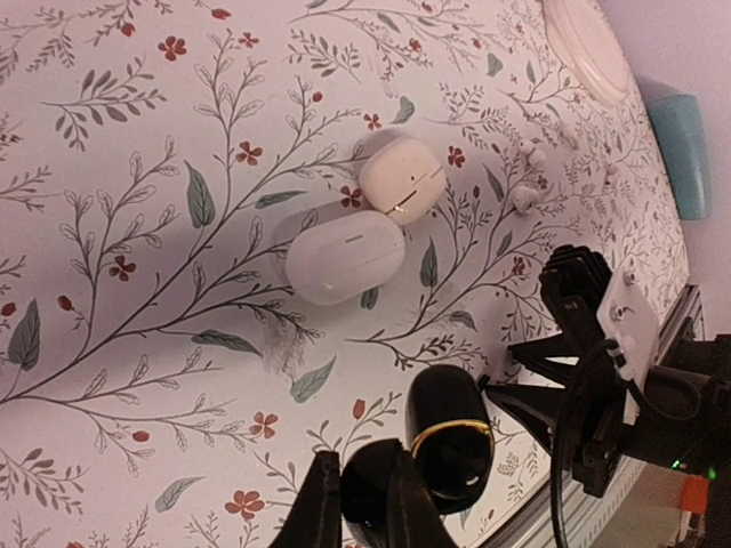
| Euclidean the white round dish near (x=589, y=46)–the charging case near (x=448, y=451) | 19.5 inches |
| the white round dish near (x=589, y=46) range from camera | 14.5 inches |
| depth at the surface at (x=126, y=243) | 6.3 inches |
